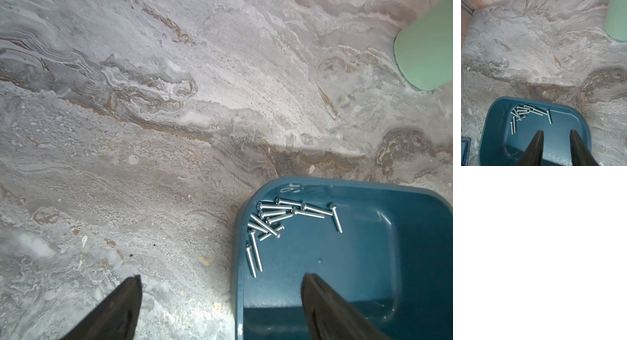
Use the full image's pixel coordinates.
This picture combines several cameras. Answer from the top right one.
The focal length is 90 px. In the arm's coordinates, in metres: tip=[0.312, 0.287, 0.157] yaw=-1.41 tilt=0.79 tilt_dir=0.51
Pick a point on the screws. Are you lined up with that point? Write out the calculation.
Screws: at (522, 110)
Spot straight below the gripper: (577, 120)
Error right in the picture ≈ -0.156 m
Error up in the picture ≈ 0.018 m
Picture right, in the arm's axes = (cos(yaw), sin(yaw)) = (cos(-1.41), sin(-1.41)) = (0.160, -0.987)
Picture up, in the arm's axes = (-sin(yaw), cos(yaw)) = (0.987, 0.160)
Move = error right × picture right + error up × picture up = -0.156 × (0.160, -0.987) + 0.018 × (0.987, 0.160) = (-0.007, 0.157) m
Goal = tip + move = (0.312, 0.287) + (-0.007, 0.157) = (0.305, 0.444) m
Length of the move = √((-0.007)² + 0.157²) = 0.157 m
Lined up (within 0.02 m)? 0.157 ≥ 0.02, so no
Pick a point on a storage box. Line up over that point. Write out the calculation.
Storage box: at (497, 129)
Spot straight below the gripper: (577, 120)
Error right in the picture ≈ -0.209 m
Error up in the picture ≈ -0.028 m
Picture right, in the arm's axes = (cos(yaw), sin(yaw)) = (cos(-1.41), sin(-1.41)) = (0.160, -0.987)
Picture up, in the arm's axes = (-sin(yaw), cos(yaw)) = (0.987, 0.160)
Move = error right × picture right + error up × picture up = -0.209 × (0.160, -0.987) + (-0.028) × (0.987, 0.160) = (-0.061, 0.202) m
Goal = tip + move = (0.312, 0.287) + (-0.061, 0.202) = (0.251, 0.489) m
Length of the move = √((-0.061)² + 0.202²) = 0.211 m
Already lined up (within 0.02 m)? 0.211 ≥ 0.02, so no
